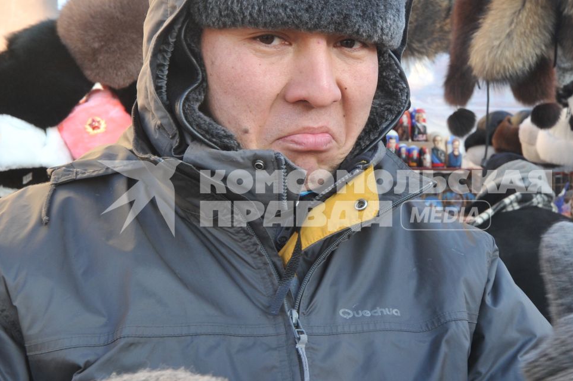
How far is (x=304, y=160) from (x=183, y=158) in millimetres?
259

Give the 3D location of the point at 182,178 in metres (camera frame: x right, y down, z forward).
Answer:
(-0.20, -0.02, 1.44)

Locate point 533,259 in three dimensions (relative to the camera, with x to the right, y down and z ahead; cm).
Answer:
(97, 27, 281)

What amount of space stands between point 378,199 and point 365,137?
26cm

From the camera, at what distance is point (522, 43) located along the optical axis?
3.14 meters

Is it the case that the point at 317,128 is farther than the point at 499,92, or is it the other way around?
the point at 499,92

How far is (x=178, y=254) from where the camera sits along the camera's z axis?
4.62 feet

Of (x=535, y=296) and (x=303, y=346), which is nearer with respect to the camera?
(x=303, y=346)

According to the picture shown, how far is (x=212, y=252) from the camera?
1416 millimetres

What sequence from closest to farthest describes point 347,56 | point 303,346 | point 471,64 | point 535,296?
point 303,346 → point 347,56 → point 535,296 → point 471,64

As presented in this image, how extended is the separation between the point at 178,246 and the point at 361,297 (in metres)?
0.37

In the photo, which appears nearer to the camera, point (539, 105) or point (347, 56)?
point (347, 56)

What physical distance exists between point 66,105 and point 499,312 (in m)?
2.43

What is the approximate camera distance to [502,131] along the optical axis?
4327mm

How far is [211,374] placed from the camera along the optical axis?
130 cm

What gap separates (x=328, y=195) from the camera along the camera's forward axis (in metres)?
1.48

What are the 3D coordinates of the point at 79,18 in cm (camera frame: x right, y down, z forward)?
(-88, -73, 317)

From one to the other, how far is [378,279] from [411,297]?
0.07 meters

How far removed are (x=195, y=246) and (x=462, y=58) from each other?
2594 millimetres

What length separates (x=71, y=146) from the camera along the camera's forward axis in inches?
131

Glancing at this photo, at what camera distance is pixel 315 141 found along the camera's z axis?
1.52m

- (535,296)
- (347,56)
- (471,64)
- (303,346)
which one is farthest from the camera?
(471,64)

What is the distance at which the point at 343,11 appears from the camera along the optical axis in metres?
1.52
